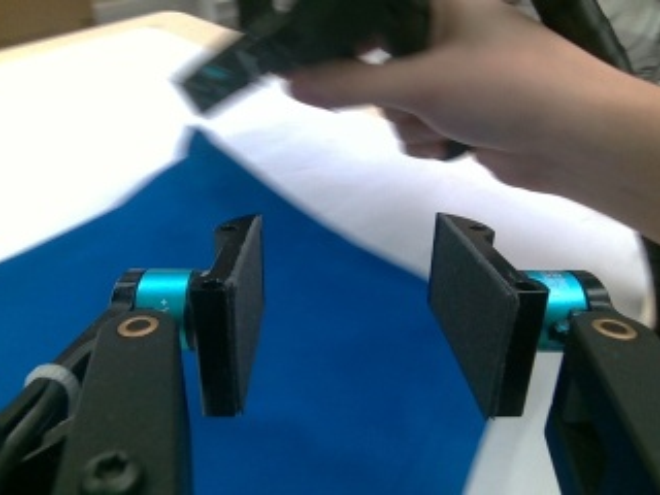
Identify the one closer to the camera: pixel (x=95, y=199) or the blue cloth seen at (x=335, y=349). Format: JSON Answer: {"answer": "blue cloth seen at (x=335, y=349)"}
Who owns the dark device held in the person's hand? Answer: I can't tell from the photo who owns it.
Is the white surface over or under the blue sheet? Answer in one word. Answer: Under
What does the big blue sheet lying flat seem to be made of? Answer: Cloth or felt-like fabric
